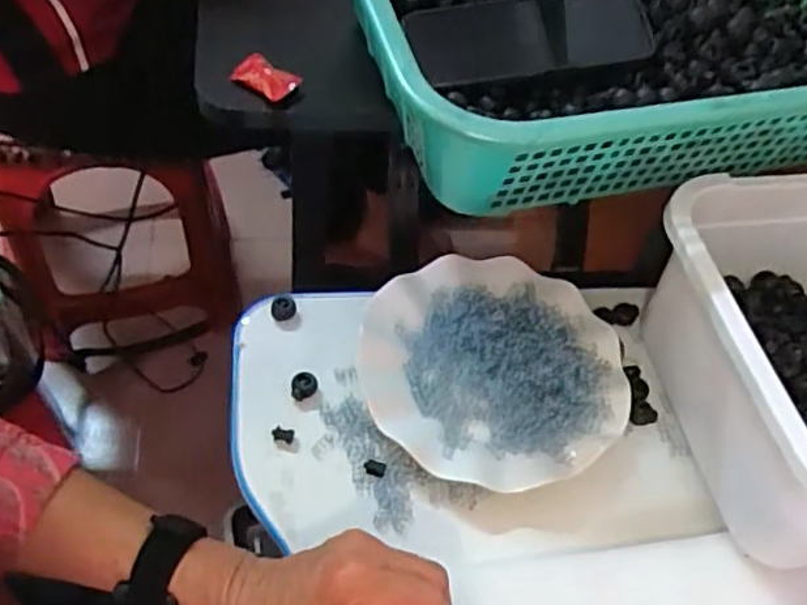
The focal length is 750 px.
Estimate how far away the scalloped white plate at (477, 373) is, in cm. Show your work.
Opposite edges: (355, 377), (627, 378)
Physical size ≈ 18.9 cm
Size in pixels = sqrt((627 - 355)^2 + (378 - 377)^2) = 272 px
Distance from the camera = focal length * physical size / size in pixels = 750 * 18.9 / 272 = 52.1 cm
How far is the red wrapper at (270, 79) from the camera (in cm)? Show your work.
Opposite edges: (238, 64), (293, 96)
Physical size ≈ 4.4 cm
Size in pixels = sqrt((293 - 238)^2 + (96 - 64)^2) = 64 px
Distance from the camera = focal length * physical size / size in pixels = 750 * 4.4 / 64 = 51.6 cm
